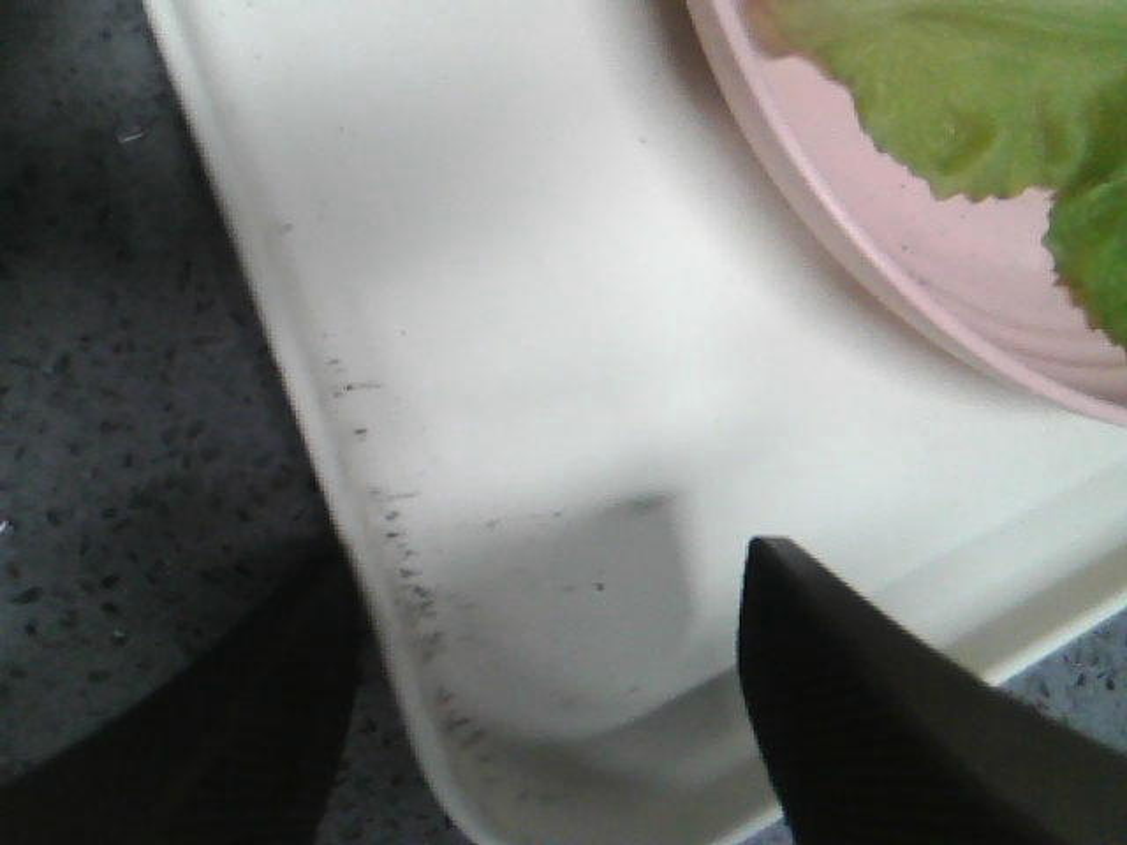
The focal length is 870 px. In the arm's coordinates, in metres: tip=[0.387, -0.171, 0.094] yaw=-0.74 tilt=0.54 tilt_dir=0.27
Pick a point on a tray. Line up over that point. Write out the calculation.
Tray: pixel (576, 361)
Spot straight below the gripper: (520, 588)
Offset right in the image ≈ 0.008 m
Offset up in the image ≈ 0.034 m
Image right, in the arm's axes = (cos(yaw), sin(yaw)) = (cos(-0.74), sin(-0.74)) = (0.738, -0.674)
Image up, in the arm's axes = (-sin(yaw), cos(yaw)) = (0.674, 0.738)
Move = offset right × image right + offset up × image up = 0.008 × (0.738, -0.674) + 0.034 × (0.674, 0.738) = (0.029, 0.020) m
Target = tip + move = (0.387, -0.171) + (0.029, 0.020) = (0.416, -0.151) m
Length of the move = √(0.029² + 0.020²) = 0.035 m
Lined up already (within 0.02 m)? 0.035 ≥ 0.02, so no
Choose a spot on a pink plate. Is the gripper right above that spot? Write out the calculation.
Pink plate: pixel (964, 268)
Spot straight below the gripper: (520, 588)
Offset right in the image ≈ 0.076 m
Offset up in the image ≈ 0.053 m
Image right, in the arm's axes = (cos(yaw), sin(yaw)) = (cos(-0.74), sin(-0.74)) = (0.738, -0.674)
Image up, in the arm's axes = (-sin(yaw), cos(yaw)) = (0.674, 0.738)
Move = offset right × image right + offset up × image up = 0.076 × (0.738, -0.674) + 0.053 × (0.674, 0.738) = (0.092, -0.012) m
Target = tip + move = (0.387, -0.171) + (0.092, -0.012) = (0.479, -0.183) m
Length of the move = √(0.092² + (-0.012)²) = 0.093 m
Lined up (within 0.02 m)? 0.093 ≥ 0.02, so no
